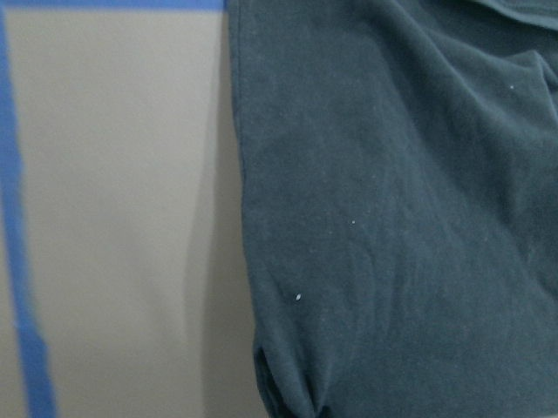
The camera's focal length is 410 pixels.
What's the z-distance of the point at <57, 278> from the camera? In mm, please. 171 mm
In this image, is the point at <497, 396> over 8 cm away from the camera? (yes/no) Yes
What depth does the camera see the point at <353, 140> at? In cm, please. 20.9 cm
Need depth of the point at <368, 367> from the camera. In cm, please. 18.7 cm
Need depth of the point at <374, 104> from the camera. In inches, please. 8.6 in
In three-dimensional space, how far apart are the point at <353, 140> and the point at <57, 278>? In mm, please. 152 mm
